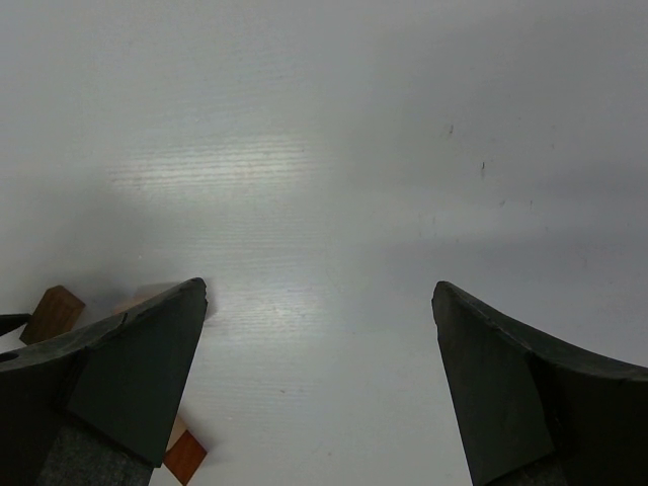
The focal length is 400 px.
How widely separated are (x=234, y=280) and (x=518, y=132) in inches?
9.69

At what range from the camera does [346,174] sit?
0.304m

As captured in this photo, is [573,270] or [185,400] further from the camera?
[185,400]

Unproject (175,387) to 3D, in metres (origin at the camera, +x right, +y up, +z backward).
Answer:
(-0.049, -0.046, -0.123)

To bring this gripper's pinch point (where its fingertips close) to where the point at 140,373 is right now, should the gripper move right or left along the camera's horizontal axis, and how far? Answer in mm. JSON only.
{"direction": "left", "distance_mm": 44}

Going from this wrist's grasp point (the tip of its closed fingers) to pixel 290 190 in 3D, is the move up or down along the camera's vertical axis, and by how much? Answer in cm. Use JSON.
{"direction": "up", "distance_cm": 5.8}

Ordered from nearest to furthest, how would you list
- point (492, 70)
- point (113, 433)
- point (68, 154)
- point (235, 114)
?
point (113, 433)
point (492, 70)
point (235, 114)
point (68, 154)

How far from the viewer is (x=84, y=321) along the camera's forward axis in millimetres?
353

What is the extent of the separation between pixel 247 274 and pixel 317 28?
19.6cm

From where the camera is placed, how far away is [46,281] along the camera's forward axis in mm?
352

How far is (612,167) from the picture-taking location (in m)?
0.279

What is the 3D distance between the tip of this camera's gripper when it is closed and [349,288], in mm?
170

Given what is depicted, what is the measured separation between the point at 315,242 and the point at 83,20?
0.838 feet

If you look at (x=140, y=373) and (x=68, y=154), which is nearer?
(x=140, y=373)

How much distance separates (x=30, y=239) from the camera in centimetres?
34.8

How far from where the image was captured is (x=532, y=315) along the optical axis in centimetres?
30.2

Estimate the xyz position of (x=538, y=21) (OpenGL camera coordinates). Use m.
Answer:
(0.142, 0.151, -0.272)

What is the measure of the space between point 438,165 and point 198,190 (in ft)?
0.622

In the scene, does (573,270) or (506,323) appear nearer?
(506,323)

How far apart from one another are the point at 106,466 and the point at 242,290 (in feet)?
0.796

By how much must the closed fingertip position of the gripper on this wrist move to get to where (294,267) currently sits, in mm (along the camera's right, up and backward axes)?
(-25, -3, -171)

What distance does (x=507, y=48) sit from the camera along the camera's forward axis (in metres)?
0.277

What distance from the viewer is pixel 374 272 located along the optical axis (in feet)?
1.026

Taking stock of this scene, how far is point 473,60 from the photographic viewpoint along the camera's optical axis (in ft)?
0.921

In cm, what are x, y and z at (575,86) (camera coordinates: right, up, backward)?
(17.0, 10.8, -27.5)

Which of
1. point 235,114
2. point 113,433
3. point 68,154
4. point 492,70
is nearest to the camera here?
point 113,433

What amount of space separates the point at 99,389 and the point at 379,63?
10.80 inches
